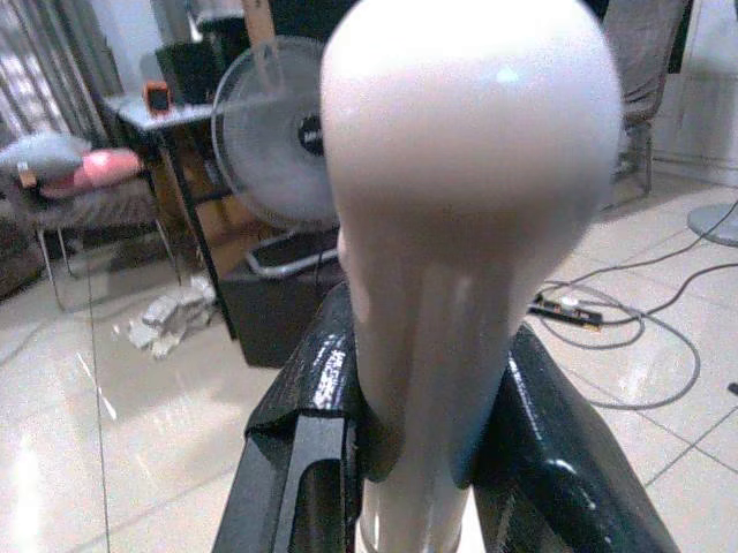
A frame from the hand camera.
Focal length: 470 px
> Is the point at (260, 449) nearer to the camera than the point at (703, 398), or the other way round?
The point at (260, 449)
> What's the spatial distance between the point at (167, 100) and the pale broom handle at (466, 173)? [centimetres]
~128.6 centimeters
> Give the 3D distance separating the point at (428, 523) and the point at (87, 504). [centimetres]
~109.4 centimeters
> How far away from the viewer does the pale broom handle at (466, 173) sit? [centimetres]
~5.4 centimeters
